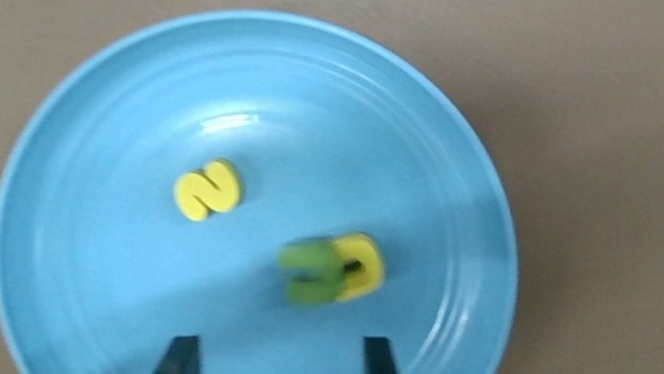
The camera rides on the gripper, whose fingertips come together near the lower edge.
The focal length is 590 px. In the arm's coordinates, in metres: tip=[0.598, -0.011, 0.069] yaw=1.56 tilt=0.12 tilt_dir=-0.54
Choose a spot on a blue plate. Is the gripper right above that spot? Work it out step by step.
Blue plate: at (344, 144)
Spot straight below the gripper: (300, 272)
Gap right in the image ~ 0.017 m
Gap up in the image ~ 0.050 m
Image right, in the arm's axes = (cos(yaw), sin(yaw)) = (cos(1.56), sin(1.56)) = (0.011, 1.000)
Image up, in the arm's axes = (-sin(yaw), cos(yaw)) = (-1.000, 0.011)
Move = gap right * image right + gap up * image up = 0.017 * (0.011, 1.000) + 0.050 * (-1.000, 0.011) = (-0.050, 0.018) m
Target = tip + move = (0.598, -0.011) + (-0.050, 0.018) = (0.548, 0.007) m
Length of the move = sqrt((-0.050)**2 + 0.018**2) = 0.053 m
Lined up (within 0.02 m)? 0.053 >= 0.02, so no
